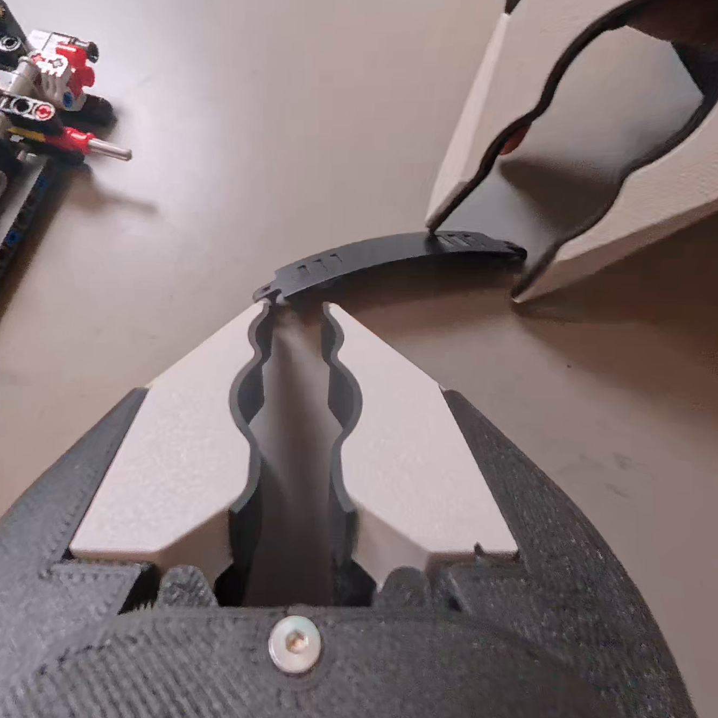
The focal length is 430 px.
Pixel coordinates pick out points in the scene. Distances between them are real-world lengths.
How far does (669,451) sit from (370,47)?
20.4 cm

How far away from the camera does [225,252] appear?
0.161 metres

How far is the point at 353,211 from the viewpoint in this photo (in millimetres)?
175

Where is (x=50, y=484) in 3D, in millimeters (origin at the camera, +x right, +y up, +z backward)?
(-53, -21, -67)

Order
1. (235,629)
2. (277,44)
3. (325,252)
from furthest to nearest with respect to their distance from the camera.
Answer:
(277,44) > (325,252) > (235,629)

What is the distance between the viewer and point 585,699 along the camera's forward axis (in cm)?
5.1

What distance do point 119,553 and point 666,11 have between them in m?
0.213

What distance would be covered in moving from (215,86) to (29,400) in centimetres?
14.9

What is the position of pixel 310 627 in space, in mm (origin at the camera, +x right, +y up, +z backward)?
(-6, -32, -53)

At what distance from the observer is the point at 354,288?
0.546 feet

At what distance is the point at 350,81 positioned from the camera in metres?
0.190

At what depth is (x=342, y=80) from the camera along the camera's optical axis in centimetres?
19.0

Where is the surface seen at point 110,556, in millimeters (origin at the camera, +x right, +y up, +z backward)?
(-37, -29, -59)

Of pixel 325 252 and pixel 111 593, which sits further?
pixel 325 252

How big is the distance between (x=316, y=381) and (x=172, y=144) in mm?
116

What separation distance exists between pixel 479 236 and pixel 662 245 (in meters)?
0.076

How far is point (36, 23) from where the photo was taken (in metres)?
0.171

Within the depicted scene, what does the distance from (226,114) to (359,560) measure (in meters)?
0.181

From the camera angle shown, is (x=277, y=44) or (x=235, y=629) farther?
(x=277, y=44)

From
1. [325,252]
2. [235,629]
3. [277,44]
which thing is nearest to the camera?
[235,629]

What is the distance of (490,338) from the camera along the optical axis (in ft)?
0.561

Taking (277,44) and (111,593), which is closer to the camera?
(111,593)

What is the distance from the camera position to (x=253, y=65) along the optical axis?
0.184 metres
